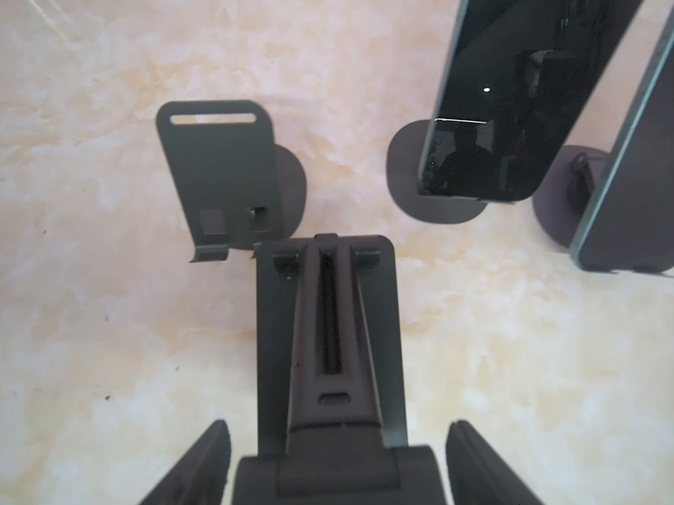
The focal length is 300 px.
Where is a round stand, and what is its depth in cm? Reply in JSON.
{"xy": [440, 210], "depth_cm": 22.9}
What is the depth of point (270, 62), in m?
0.256
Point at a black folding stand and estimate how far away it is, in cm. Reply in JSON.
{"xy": [335, 476], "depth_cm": 6.7}
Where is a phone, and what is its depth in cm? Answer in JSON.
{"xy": [534, 46], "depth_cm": 13.1}
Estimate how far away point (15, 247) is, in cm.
21.9
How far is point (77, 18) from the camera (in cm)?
26.4
